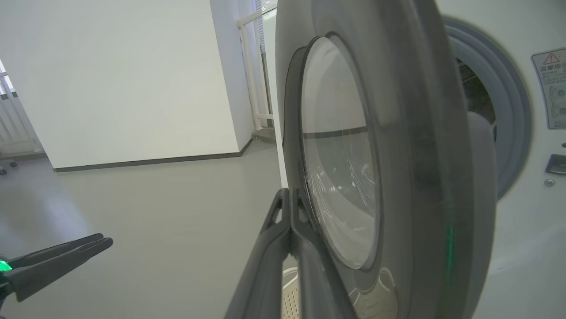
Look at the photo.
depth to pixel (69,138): 1.64m
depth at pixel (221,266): 0.71m
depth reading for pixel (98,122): 1.59m
